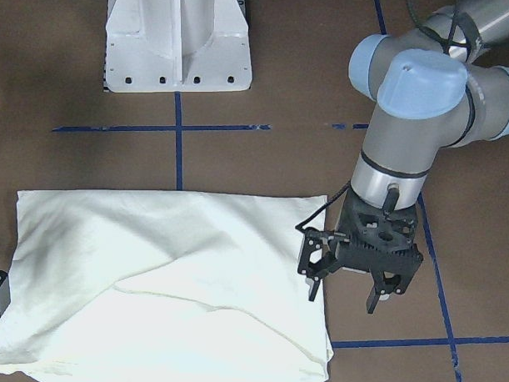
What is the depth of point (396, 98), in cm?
55.4
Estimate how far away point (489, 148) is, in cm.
101.2
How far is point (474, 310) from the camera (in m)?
0.88
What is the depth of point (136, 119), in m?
1.01
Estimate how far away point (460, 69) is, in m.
0.54
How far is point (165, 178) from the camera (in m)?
0.96
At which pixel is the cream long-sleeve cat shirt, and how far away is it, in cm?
(122, 299), 83.1 cm
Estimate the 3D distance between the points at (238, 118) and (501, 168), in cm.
46.5
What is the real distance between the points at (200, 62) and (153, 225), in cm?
34.0
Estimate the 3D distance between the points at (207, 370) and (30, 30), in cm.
72.9
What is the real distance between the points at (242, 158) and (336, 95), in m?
0.23
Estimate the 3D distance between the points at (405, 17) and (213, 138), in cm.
48.5
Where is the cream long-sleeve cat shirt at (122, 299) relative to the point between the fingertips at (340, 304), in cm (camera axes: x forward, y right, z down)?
6.8, -30.0, -0.4
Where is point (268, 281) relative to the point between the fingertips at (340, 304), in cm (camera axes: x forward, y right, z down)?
9.6, -8.7, -2.9
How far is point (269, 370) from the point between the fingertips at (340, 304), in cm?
13.9
